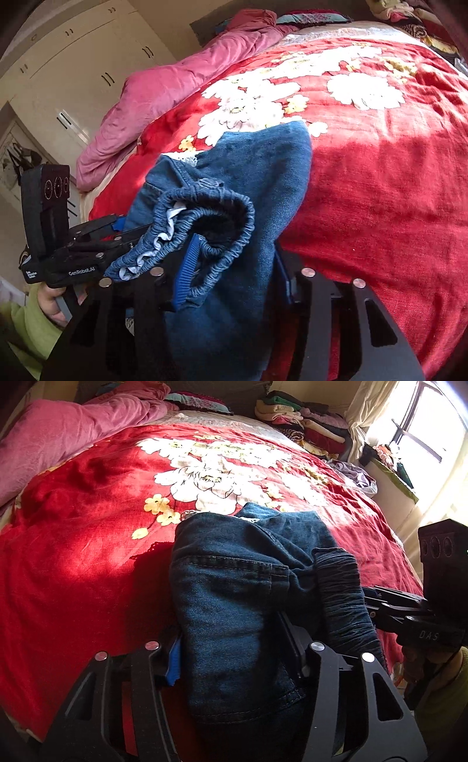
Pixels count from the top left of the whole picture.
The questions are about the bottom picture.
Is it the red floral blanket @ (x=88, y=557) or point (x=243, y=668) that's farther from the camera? red floral blanket @ (x=88, y=557)
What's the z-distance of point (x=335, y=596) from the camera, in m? 0.103
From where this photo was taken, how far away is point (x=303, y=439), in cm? 125.9
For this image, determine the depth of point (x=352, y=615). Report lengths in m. 0.092
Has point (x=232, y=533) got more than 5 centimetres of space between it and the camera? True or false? true
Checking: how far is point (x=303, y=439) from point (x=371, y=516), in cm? 146.4
